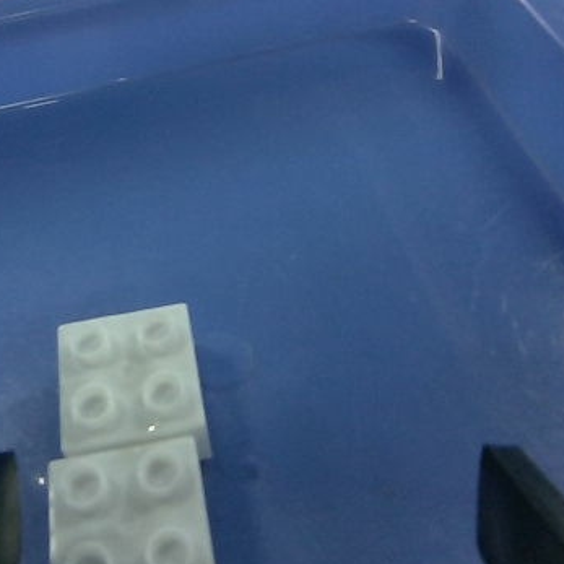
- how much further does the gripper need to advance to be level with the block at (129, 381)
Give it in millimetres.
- Approx. 15 mm
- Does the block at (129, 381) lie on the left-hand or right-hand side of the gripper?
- Left
